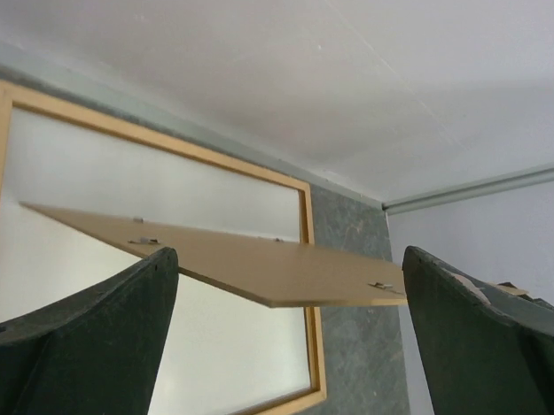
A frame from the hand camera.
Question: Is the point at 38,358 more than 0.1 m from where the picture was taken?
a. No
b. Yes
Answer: a. No

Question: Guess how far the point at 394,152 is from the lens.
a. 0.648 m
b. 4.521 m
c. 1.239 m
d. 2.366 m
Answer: a. 0.648 m

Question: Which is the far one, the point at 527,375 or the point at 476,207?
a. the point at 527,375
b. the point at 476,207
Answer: b. the point at 476,207

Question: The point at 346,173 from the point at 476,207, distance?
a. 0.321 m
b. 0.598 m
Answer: a. 0.321 m

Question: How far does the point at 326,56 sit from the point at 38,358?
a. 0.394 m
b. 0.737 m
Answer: a. 0.394 m

